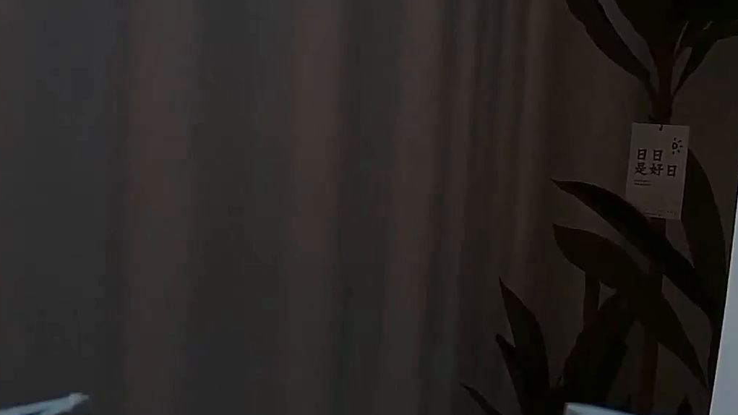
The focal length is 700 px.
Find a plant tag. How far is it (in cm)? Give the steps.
Location: (658, 167)
Edges: (651, 217), (661, 124)
Apparent size = √((661 - 651)² + (217 - 124)²) = 94 px
Real size ≈ 12.5 cm
Distance from the camera = focal length × real size / apparent size = 700 × 12.5 / 94 = 93.1 cm
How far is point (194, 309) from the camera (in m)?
1.029
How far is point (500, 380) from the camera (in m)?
1.185
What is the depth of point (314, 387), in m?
1.090
